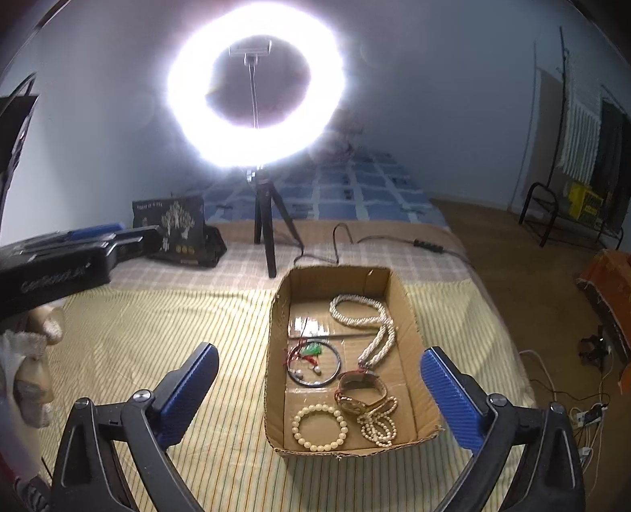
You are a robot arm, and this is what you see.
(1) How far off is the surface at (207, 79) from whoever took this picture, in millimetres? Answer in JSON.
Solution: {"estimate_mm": 299}
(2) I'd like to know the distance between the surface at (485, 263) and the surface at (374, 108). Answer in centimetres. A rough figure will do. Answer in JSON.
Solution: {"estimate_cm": 115}
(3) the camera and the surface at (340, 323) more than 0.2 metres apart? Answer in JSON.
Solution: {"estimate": true}
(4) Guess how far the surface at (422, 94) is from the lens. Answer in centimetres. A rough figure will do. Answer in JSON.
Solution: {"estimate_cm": 127}
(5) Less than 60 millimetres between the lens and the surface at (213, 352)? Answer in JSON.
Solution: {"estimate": false}
